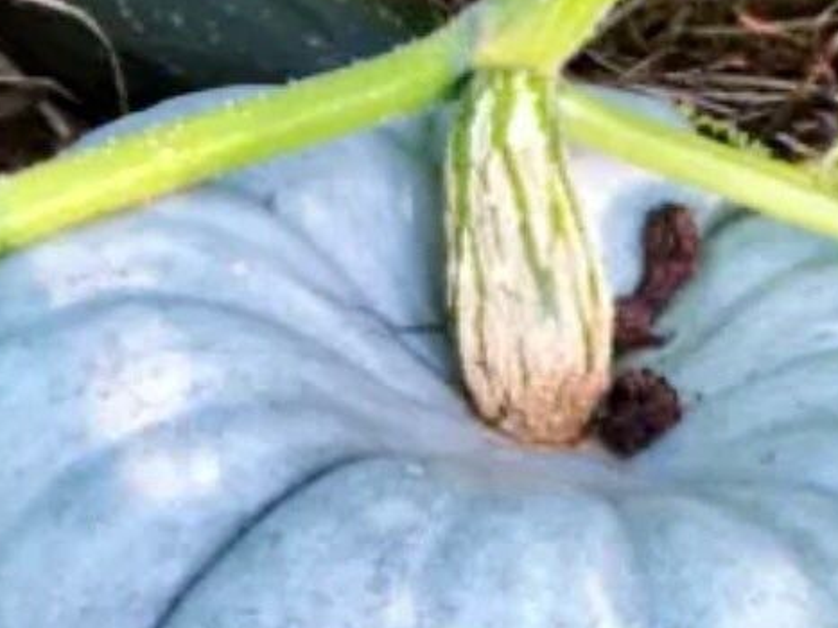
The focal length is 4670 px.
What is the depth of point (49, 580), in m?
1.080
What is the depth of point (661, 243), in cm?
118.5
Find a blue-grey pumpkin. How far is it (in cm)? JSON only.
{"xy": [494, 609], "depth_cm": 105.5}
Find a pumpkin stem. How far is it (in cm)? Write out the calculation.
Location: (524, 268)
Edges: (494, 70), (549, 444)
Apparent size = sqrt((549 - 494)**2 + (444 - 70)**2) = 378 px
Actual size ~ 9.1 cm
Distance = focal length * actual size / apparent size = 4670 * 9.1 / 378 = 112.4 cm
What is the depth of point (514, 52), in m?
1.125
